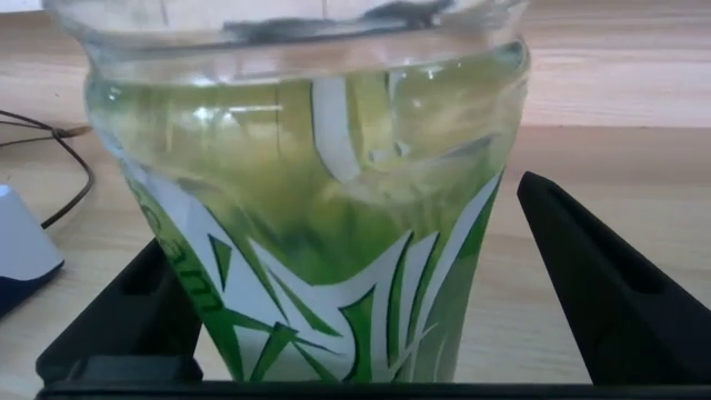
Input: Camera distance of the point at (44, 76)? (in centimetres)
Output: roughly 53.3 cm
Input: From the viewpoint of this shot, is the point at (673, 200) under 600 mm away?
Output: yep
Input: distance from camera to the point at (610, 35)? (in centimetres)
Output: roughly 37.0 cm
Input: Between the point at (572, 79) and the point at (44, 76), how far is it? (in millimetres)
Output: roughly 715 mm
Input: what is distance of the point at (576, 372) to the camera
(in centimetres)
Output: roughly 17.7 cm
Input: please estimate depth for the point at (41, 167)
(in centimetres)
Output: roughly 42.7 cm
